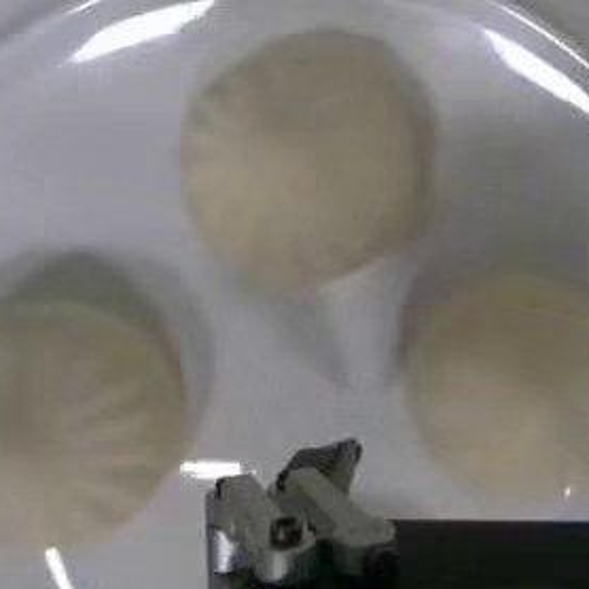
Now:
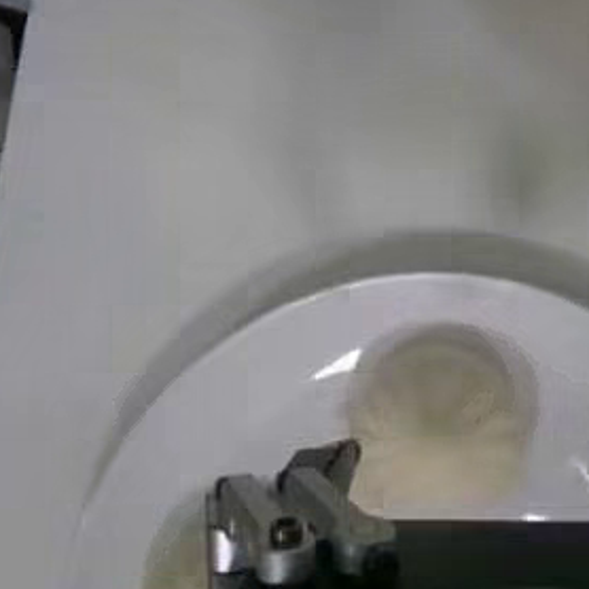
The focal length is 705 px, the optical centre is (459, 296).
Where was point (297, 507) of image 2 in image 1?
on the gripper
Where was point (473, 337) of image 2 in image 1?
[343, 46]
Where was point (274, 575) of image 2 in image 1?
on the gripper
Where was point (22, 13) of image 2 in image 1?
out of view
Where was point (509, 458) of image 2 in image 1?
[406, 204]
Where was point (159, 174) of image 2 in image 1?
out of view
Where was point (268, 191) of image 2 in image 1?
out of view
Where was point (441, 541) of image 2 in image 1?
on the gripper
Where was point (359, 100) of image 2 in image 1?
out of view
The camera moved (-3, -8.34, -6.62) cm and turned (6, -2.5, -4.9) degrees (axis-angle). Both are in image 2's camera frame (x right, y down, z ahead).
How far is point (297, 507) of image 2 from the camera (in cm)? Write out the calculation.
Match in image 1: it moves with the camera, so can't triangulate
Depth by eye: about 17.0 cm
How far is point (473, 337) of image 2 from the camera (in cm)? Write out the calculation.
Match in image 1: (343, 46)
Lens distortion: small
With the camera's turn undone = (343, 46) rotated by (-6, 2.5, 4.9) degrees = (395, 120)
Shift in y = 120 - 337 = -217 px
Pixels from centre = 120 - 296 = -176 px
Depth = (focal length * move down - pixels from centre * move ahead) / shift = (705 * (-8.34) - (-176) * (-6.62)) / (-217) = (-5879.7 - 1165.12) / (-217) = -7044.82 / (-217) = 32.5 cm
